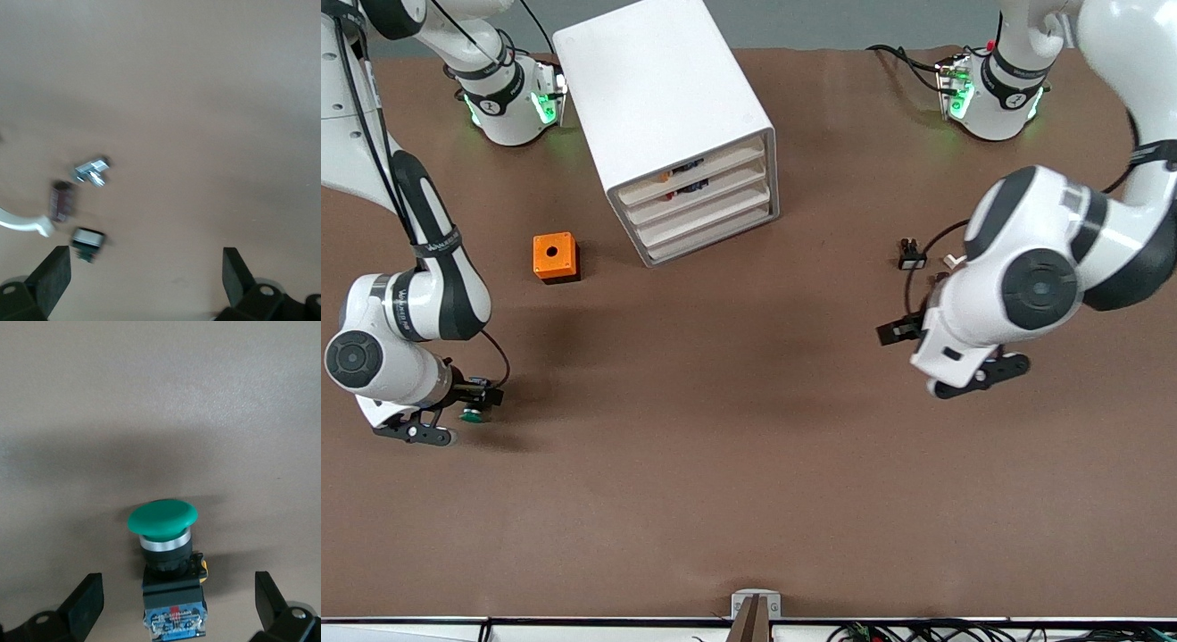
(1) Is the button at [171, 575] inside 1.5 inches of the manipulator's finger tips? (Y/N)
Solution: Y.
